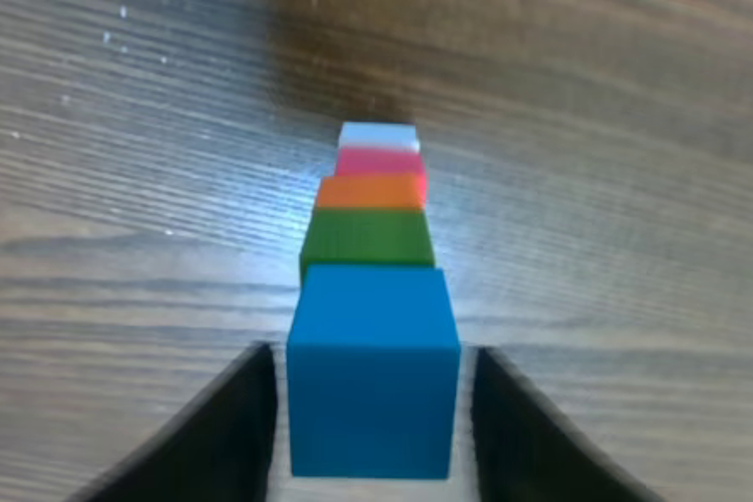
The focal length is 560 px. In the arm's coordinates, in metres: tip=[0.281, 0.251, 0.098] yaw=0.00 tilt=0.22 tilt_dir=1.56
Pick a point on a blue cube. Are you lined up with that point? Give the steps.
Blue cube: pixel (372, 350)
Spot straight below the gripper: (374, 373)
Error right in the picture: about -0.001 m
Error up in the picture: about 0.013 m
Picture right, in the arm's axes = (cos(yaw), sin(yaw)) = (cos(0.00), sin(0.00)) = (1.000, 0.000)
Picture up, in the arm's axes = (-sin(yaw), cos(yaw)) = (0.000, 1.000)
Move = error right * picture right + error up * picture up = -0.001 * (1.000, 0.000) + 0.013 * (0.000, 1.000) = (-0.001, 0.013) m
Target = tip + move = (0.281, 0.251) + (-0.001, 0.013) = (0.280, 0.264) m
Length of the move = sqrt((-0.001)^2 + 0.013^2) = 0.013 m
Lined up (within 0.02 m)? 0.013 < 0.02, so yes
